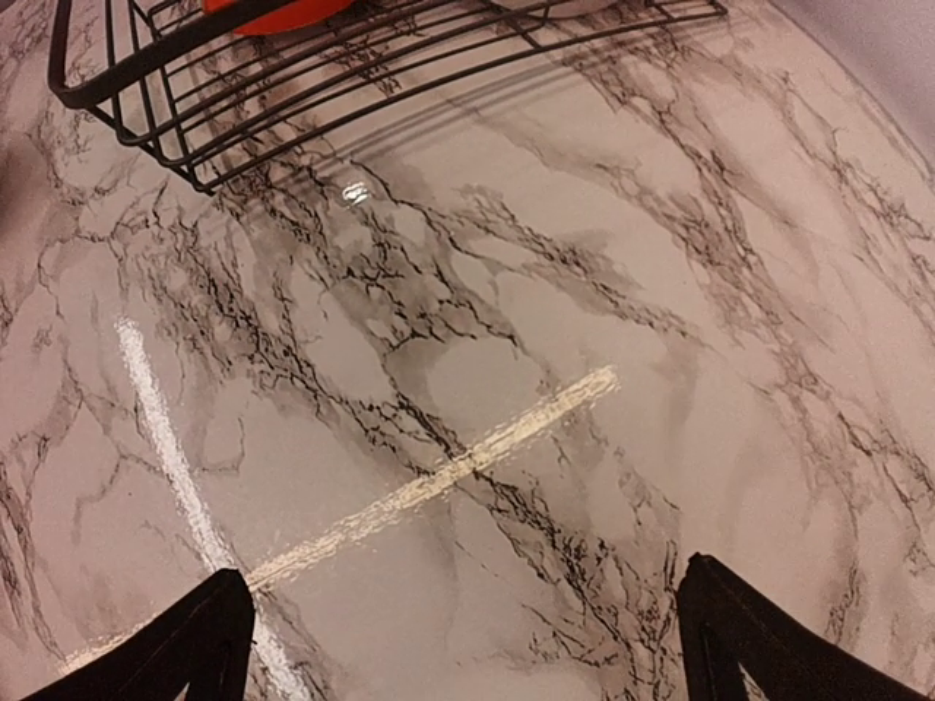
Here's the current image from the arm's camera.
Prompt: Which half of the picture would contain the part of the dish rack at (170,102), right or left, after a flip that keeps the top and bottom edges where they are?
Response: right

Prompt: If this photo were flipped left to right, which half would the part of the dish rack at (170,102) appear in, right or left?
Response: right

